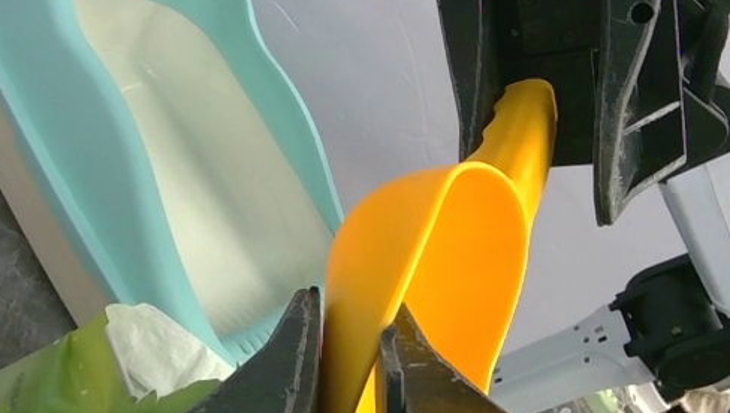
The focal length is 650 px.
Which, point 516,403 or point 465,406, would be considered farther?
point 516,403

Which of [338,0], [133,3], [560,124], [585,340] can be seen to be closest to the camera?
[560,124]

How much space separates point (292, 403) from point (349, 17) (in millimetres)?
756

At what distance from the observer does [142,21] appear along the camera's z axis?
29.15 inches

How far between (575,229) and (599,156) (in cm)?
68.4

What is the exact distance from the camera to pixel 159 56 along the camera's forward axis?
0.772 meters

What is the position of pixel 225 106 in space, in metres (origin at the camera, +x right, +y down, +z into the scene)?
(-0.168, -0.119, 0.775)

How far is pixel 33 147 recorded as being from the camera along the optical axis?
488 millimetres

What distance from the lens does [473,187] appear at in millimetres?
182

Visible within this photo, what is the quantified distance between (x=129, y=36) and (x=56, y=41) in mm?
269

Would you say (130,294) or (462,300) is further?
(130,294)

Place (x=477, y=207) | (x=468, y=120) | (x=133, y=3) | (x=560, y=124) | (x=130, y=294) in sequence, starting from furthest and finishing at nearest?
1. (x=133, y=3)
2. (x=130, y=294)
3. (x=560, y=124)
4. (x=468, y=120)
5. (x=477, y=207)

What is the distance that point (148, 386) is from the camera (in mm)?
332

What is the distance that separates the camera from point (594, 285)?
2.965 ft

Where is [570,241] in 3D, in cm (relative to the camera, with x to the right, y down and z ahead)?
(28.0, 4.8, 88.3)

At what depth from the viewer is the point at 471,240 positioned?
190 mm

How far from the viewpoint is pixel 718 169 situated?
409mm

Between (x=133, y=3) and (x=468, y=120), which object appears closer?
(x=468, y=120)

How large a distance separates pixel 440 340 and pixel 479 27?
140 mm

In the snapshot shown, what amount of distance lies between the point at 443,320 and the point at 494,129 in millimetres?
93

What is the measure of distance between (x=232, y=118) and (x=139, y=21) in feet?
0.493

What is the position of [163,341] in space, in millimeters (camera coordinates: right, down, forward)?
(-107, 72, 342)

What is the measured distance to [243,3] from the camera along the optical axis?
0.721 meters
